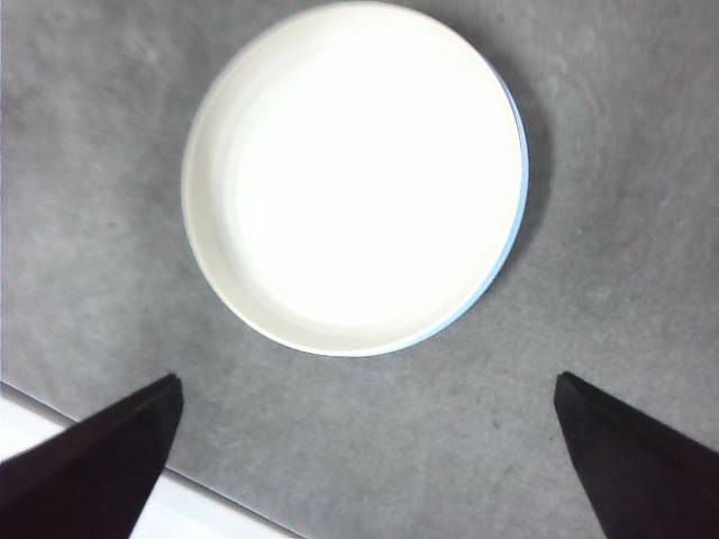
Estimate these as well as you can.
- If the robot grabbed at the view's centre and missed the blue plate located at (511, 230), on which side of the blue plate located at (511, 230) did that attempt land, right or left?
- Left
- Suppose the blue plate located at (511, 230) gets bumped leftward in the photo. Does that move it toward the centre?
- Yes
